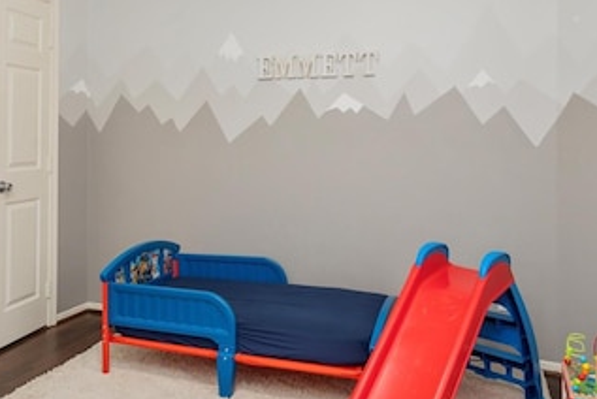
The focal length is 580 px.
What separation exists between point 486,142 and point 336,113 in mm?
890

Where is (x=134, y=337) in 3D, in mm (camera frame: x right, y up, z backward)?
(-847, -702, -3033)

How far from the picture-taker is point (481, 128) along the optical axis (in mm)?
3254

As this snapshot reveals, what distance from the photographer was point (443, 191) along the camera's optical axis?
3357 millimetres

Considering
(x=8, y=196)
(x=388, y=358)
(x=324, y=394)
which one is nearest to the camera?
(x=388, y=358)

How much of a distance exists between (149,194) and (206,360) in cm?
128

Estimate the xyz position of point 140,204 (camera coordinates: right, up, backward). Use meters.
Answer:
(-1.12, -0.02, -4.07)

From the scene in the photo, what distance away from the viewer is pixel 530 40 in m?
3.12

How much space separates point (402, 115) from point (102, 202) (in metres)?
2.23

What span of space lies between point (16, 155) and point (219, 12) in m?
1.58

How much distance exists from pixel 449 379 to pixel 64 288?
2.88 m

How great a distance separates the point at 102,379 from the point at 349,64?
7.28 feet

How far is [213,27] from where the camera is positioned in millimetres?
3753

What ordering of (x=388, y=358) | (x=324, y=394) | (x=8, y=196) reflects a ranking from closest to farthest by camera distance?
(x=388, y=358) < (x=324, y=394) < (x=8, y=196)

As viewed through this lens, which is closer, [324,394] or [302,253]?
[324,394]

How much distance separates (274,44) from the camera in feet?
11.9

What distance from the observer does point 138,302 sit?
2.97 meters

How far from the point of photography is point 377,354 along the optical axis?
235 cm

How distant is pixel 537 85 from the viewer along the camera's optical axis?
10.3 ft

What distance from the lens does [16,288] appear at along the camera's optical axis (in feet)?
11.8

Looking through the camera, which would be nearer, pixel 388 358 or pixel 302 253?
pixel 388 358

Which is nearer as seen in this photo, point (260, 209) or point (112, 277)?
point (112, 277)

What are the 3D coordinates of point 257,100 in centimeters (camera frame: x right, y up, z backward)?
(-27, 65, -369)
